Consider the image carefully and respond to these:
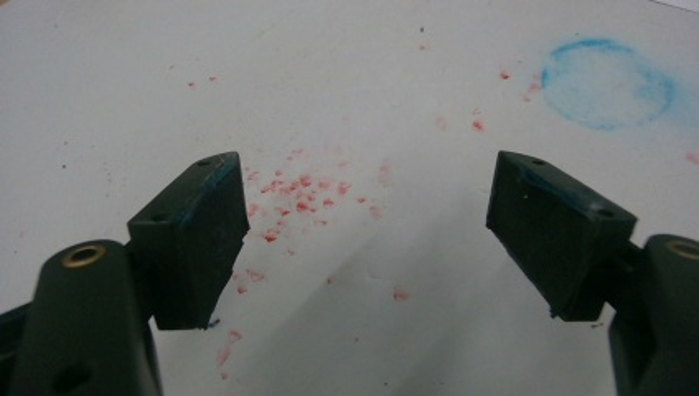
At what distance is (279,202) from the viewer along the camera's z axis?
0.143 m

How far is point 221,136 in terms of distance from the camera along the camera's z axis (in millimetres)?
166

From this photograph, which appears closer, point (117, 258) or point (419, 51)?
point (117, 258)

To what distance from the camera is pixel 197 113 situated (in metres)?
0.177

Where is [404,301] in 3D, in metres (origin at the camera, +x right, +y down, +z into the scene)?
(0.018, 0.034, 0.115)

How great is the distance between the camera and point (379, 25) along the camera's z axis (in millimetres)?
183

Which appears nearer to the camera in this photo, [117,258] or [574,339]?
[117,258]

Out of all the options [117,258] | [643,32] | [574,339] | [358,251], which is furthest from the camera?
[643,32]

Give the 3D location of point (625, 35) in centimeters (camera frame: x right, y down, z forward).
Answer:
(11.8, -6.9, 15.1)

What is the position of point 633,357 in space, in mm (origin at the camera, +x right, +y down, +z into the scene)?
(51, 29, 63)

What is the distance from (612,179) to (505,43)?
7.7 centimetres

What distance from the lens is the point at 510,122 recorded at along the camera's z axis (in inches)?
5.54

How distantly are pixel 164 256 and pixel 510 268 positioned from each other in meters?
0.100

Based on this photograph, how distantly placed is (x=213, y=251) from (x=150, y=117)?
0.129 m

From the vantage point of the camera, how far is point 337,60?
176 millimetres

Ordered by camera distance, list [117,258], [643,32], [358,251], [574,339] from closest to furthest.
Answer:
[117,258] < [574,339] < [358,251] < [643,32]

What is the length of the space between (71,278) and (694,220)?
6.53 inches

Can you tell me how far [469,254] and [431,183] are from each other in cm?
3.0

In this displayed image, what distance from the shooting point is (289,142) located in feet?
0.513

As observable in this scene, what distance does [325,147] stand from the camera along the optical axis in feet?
0.497

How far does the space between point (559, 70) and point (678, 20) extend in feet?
0.177

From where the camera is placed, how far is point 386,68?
167 mm

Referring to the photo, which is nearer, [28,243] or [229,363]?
[229,363]
